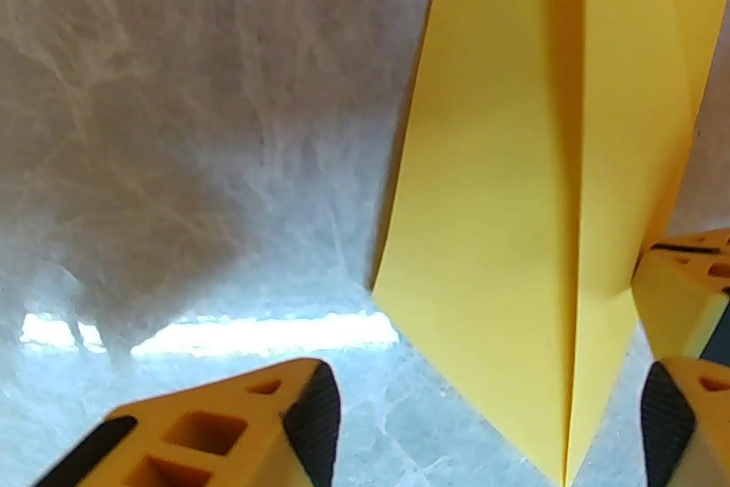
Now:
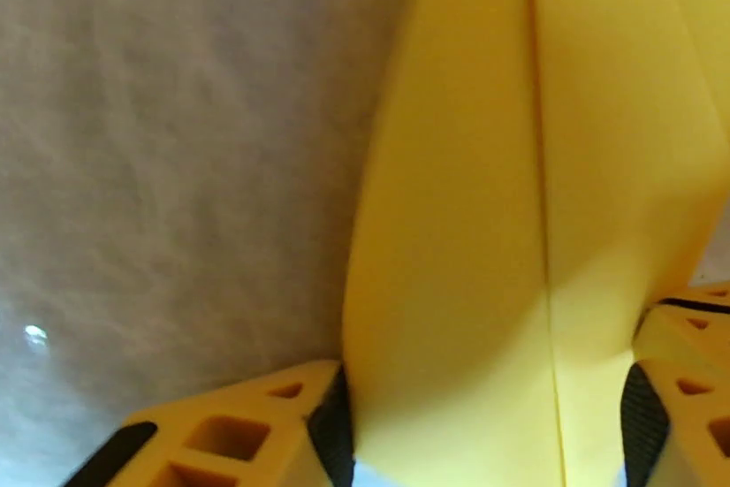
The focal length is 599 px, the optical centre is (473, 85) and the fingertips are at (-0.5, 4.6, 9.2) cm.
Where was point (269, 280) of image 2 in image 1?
[350, 200]
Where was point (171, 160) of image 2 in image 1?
[287, 110]
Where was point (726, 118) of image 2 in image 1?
[692, 100]
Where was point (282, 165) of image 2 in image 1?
[363, 114]
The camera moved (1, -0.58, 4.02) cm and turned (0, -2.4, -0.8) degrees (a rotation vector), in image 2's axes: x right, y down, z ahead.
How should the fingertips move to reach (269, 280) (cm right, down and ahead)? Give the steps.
Match in image 1: (350, 200)
Lens distortion: too large to triangulate
Depth ~ 8.3 cm
Right of the camera ~ -3.1 cm
Down from the camera ~ 3.0 cm
From the fingertips = (right, down, depth) - fingertips = (-3.1, 3.0, 8.3) - (-0.5, 4.6, 9.2) = (-2.6, -1.6, -0.9) cm
Between the fingers? maybe
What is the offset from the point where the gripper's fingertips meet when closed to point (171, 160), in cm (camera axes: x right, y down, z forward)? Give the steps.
Match in image 1: (287, 110)
Lens distortion: too large to triangulate
Depth ~ 7.3 cm
Right of the camera ~ -4.1 cm
Down from the camera ~ 1.0 cm
From the fingertips = (right, down, depth) - fingertips = (-4.1, 1.0, 7.3) - (-0.5, 4.6, 9.2) = (-3.6, -3.6, -1.9) cm
Between the fingers? no
